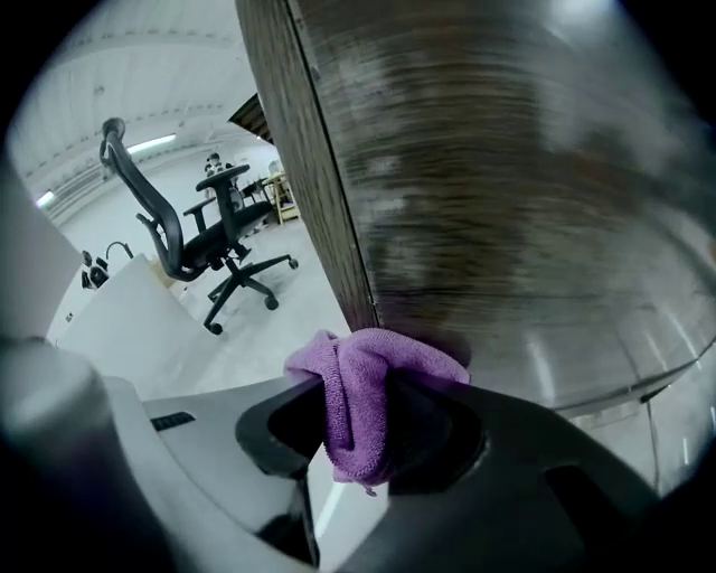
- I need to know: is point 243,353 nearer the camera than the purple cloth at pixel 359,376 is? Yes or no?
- No
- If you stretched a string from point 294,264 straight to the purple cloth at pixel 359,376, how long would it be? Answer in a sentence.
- The straight-line distance between point 294,264 and the purple cloth at pixel 359,376 is 1067 mm.
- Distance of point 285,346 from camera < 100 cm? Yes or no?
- Yes
